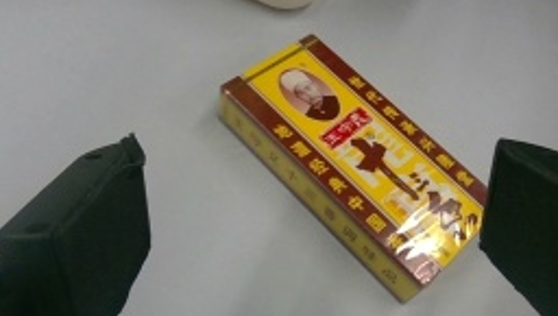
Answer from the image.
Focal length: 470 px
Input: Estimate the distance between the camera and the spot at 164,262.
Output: 18.5 cm
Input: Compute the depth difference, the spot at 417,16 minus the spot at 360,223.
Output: 11.4 cm
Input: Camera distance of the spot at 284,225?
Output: 20.2 cm
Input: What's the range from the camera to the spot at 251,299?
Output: 18.2 cm
